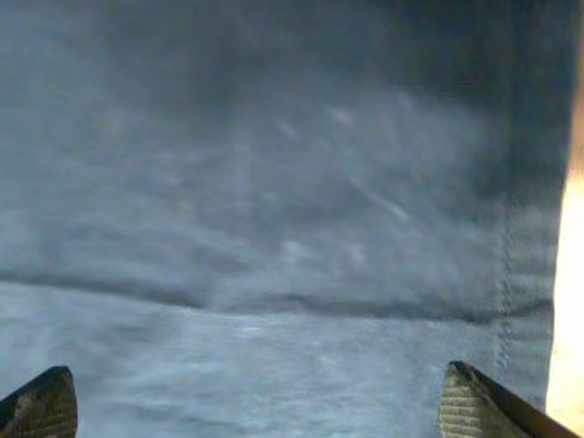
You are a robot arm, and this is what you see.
Query: i need the depth for the spot at pixel 319,179
In inches, please. Digits only.
Result: 5.3
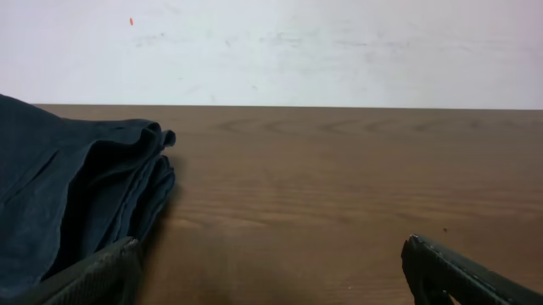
Query: i need the depth for the spot at pixel 193,243
In inches, please. Digits only.
Result: 11.7
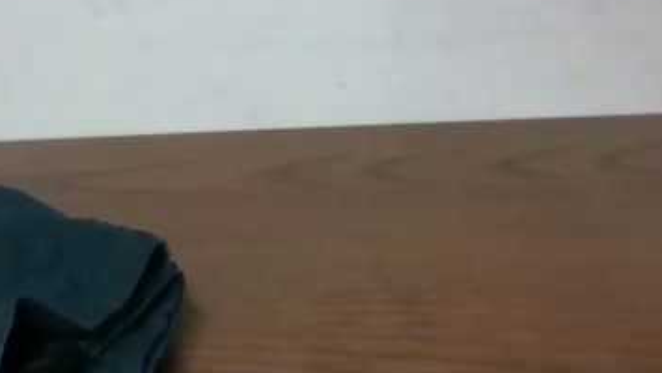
Query: i need the depth for the spot at pixel 189,163
In inches, please. Digits only.
Result: 22.1
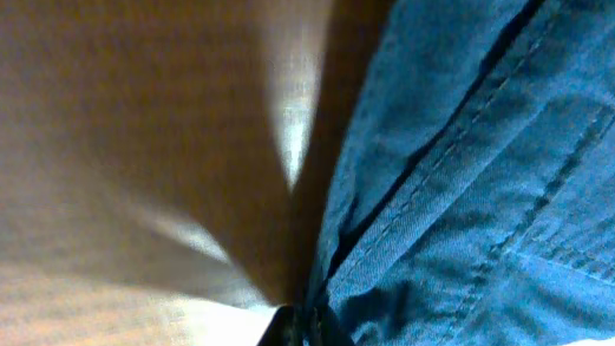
Query: i need the depth for the spot at pixel 196,109
In inches, please. Digits only.
Result: 2.5
